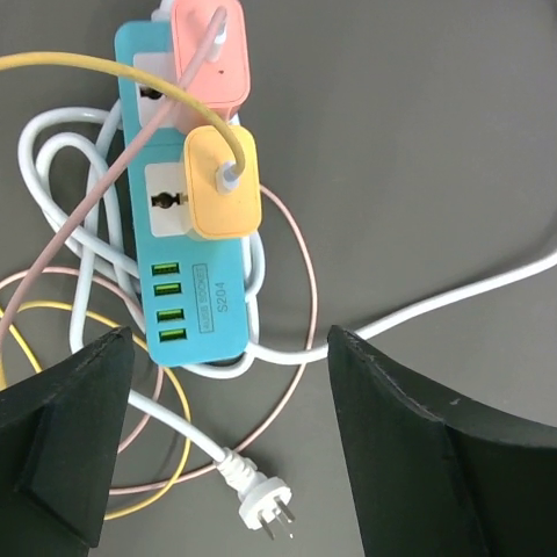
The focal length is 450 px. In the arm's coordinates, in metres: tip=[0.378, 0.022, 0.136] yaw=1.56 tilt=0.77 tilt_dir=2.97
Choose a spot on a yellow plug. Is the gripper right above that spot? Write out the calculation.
Yellow plug: at (224, 214)
Going straight down, the gripper lands at: (210, 304)
Error right in the image ≈ 0.002 m
Error up in the image ≈ 0.041 m
Image right, in the arm's axes = (cos(yaw), sin(yaw)) = (cos(1.56), sin(1.56)) = (0.011, 1.000)
Image up, in the arm's axes = (-sin(yaw), cos(yaw)) = (-1.000, 0.011)
Move = error right * image right + error up * image up = 0.002 * (0.011, 1.000) + 0.041 * (-1.000, 0.011) = (-0.041, 0.002) m
New position = tip + move = (0.378, 0.022) + (-0.041, 0.002) = (0.337, 0.024) m
Length of the move = sqrt((-0.041)^2 + 0.002^2) = 0.041 m
Lined up (within 0.02 m)? 0.041 >= 0.02, so no
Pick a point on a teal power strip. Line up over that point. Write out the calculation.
Teal power strip: at (190, 277)
Going straight down, the gripper lands at: (210, 304)
Error right in the image ≈ -0.009 m
Error up in the image ≈ 0.013 m
Image right, in the arm's axes = (cos(yaw), sin(yaw)) = (cos(1.56), sin(1.56)) = (0.011, 1.000)
Image up, in the arm's axes = (-sin(yaw), cos(yaw)) = (-1.000, 0.011)
Move = error right * image right + error up * image up = -0.009 * (0.011, 1.000) + 0.013 * (-1.000, 0.011) = (-0.013, -0.009) m
New position = tip + move = (0.378, 0.022) + (-0.013, -0.009) = (0.365, 0.013) m
Length of the move = sqrt((-0.013)^2 + (-0.009)^2) = 0.016 m
Lined up before the move (within 0.02 m)? 0.016 < 0.02, so yes
